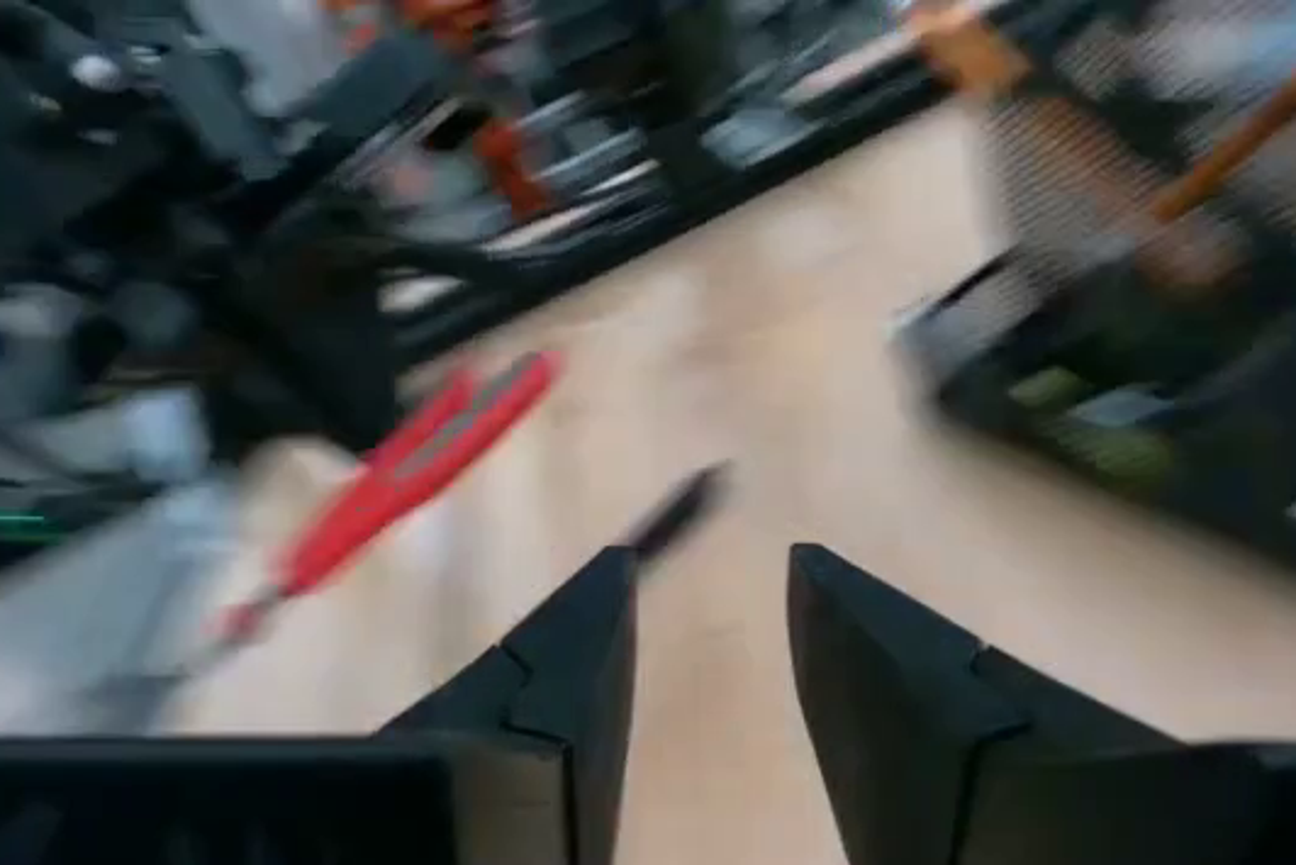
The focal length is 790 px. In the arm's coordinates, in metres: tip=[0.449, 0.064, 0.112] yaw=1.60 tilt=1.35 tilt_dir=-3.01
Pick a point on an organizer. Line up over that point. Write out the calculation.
Organizer: pixel (1165, 271)
Spot straight below the gripper: below the picture
Error right in the picture ~ 0.126 m
Error up in the picture ~ 0.135 m
Picture right, in the arm's axes = (cos(yaw), sin(yaw)) = (cos(1.60), sin(1.60)) = (-0.029, 1.000)
Picture up, in the arm's axes = (-sin(yaw), cos(yaw)) = (-1.000, -0.029)
Move = error right * picture right + error up * picture up = 0.126 * (-0.029, 1.000) + 0.135 * (-1.000, -0.029) = (-0.139, 0.122) m
Goal = tip + move = (0.449, 0.064) + (-0.139, 0.122) = (0.310, 0.186) m
Distance to move = sqrt((-0.139)**2 + 0.122**2) = 0.185 m
Already lined up (within 0.02 m)? 0.185 >= 0.02, so no
